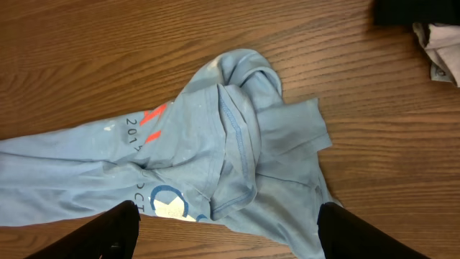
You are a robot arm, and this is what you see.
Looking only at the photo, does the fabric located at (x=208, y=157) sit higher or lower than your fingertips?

higher

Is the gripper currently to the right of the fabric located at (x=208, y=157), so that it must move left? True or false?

true

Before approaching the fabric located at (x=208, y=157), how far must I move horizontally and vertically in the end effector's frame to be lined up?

left: 1 inch, down: 3 inches

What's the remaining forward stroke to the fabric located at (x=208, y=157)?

7 inches

